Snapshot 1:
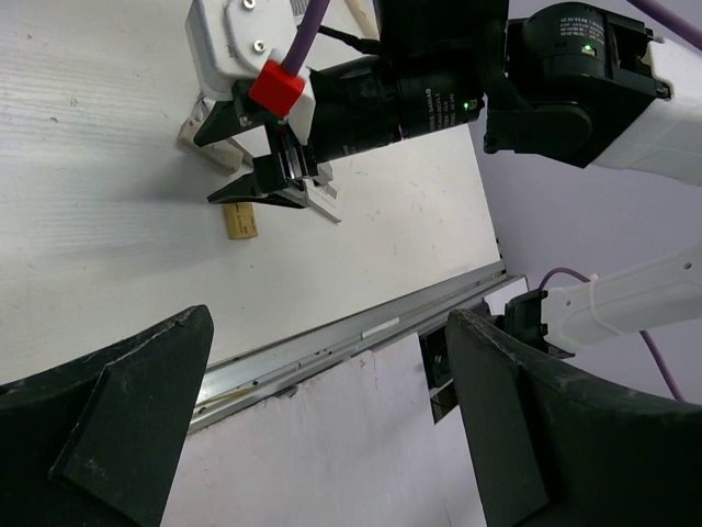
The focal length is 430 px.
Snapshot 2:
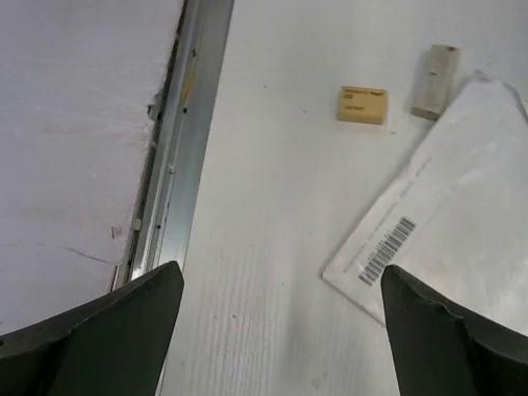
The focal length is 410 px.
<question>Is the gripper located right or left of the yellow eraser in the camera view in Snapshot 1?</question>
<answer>right</answer>
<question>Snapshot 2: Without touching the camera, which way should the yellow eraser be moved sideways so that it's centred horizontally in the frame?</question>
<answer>left</answer>
